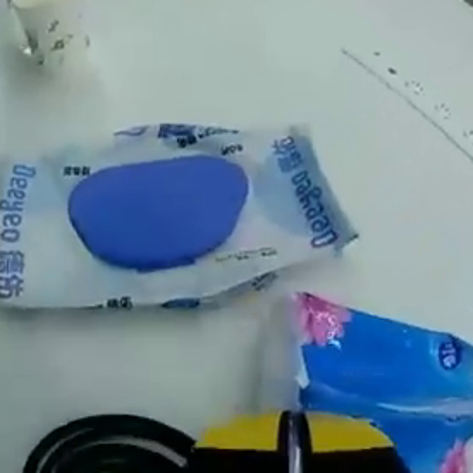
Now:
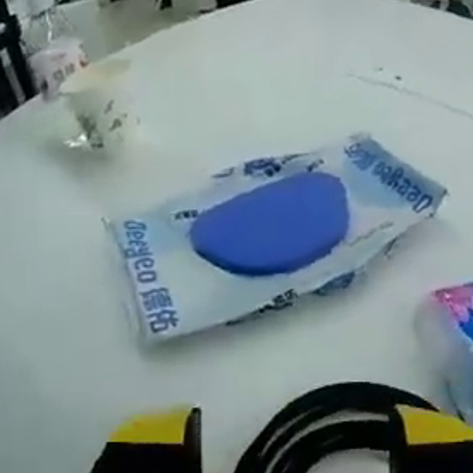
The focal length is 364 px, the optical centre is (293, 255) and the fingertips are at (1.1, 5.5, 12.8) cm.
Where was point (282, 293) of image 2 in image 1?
[118, 298]
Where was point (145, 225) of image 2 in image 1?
[34, 173]
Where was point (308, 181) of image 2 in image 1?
[212, 168]
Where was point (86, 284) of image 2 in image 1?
out of view
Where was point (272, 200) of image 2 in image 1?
[165, 180]
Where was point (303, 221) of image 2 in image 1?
[183, 215]
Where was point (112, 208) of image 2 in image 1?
[22, 141]
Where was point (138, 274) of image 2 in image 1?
[3, 230]
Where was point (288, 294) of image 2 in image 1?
[123, 301]
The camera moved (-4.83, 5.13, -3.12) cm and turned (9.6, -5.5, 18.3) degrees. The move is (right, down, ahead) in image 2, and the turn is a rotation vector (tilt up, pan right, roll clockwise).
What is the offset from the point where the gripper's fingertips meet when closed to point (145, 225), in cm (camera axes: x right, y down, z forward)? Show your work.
Match in image 1: (34, 173)
Lens distortion: large, but it has little effect on this depth
Corrected for the turn = (34, 173) rotated by (-9.6, 5.5, -18.3) degrees = (82, 311)
Parallax in y = 311 − 225 = 86 px
Pixels from centre = 311 − 255 = 56 px
Depth = (focal length × move down − pixels from centre × move ahead) / parallax = (364 × 5.13 − 56 × (-3.12)) / 86 = (1867.32 − (-174.72)) / 86 = 2042.04 / 86 = 23.7 cm
Right of the camera ≈ -10.3 cm
Down from the camera ≈ -2.1 cm
Offset = (right, down, depth) − fingertips = (-10.3, -2.1, 23.7) − (1.1, 5.5, 12.8) = (-11.4, -7.6, 10.9) cm
Would closing now pinch that exact spot? no
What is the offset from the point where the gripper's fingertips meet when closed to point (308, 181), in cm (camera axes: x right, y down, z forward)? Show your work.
Match in image 1: (212, 168)
Lens distortion: small
Corrected for the turn = (212, 168) rotated by (-9.6, 5.5, -18.3) degrees = (236, 254)
Parallax in y = 254 − 181 = 73 px
Pixels from centre = 254 − 255 = -1 px
Depth = (focal length × move down − pixels from centre × move ahead) / parallax = (364 × 5.13 − (-1) × (-3.12)) / 73 = (1867.32 − 3.12) / 73 = 1864.2 / 73 = 25.5 cm
Right of the camera = (x − centre x) × depth / focal length = (308 − 293) × 25.5 / 364 = 1.1 cm
Down from the camera = (y − centre y) × depth / focal length = (181 − 255) × 25.5 / 364 = -5.2 cm
Offset = (right, down, depth) − fingertips = (1.1, -5.2, 25.5) − (1.1, 5.5, 12.8) = (0.0, -10.7, 12.7) cm
Would closing now pinch that exact spot? no
